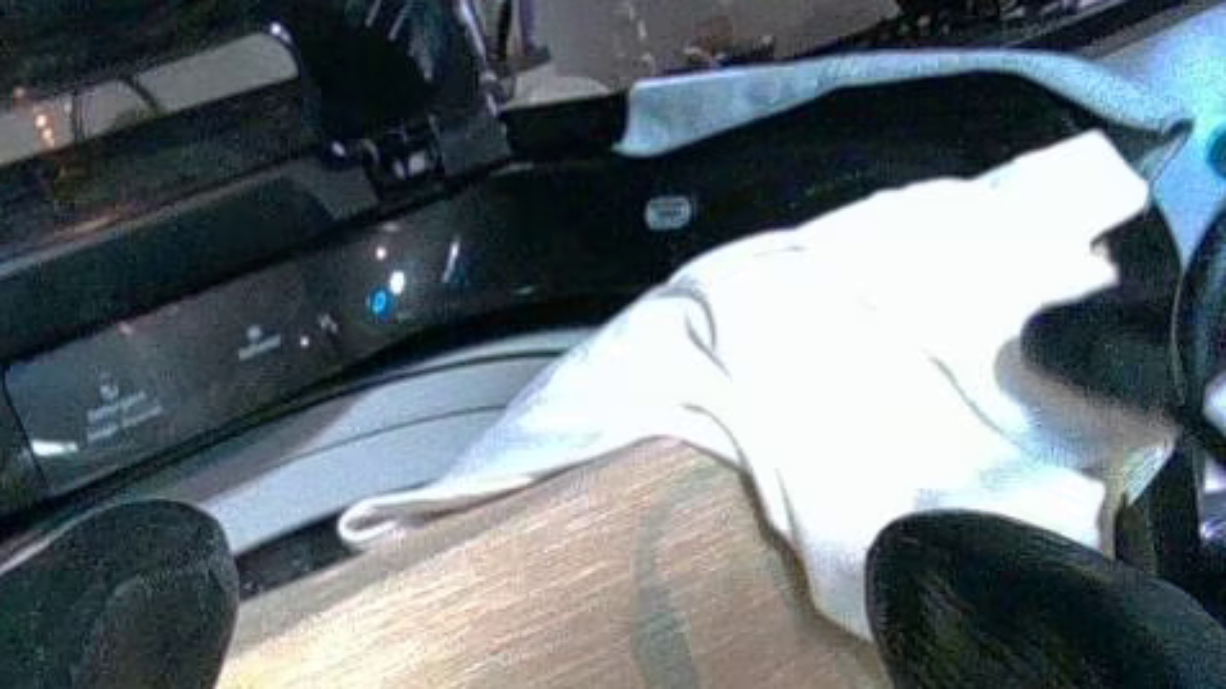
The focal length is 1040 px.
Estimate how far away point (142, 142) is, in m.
0.591
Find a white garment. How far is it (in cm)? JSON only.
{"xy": [834, 356], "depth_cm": 26.6}
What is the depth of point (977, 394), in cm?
27.2
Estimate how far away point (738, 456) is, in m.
0.248
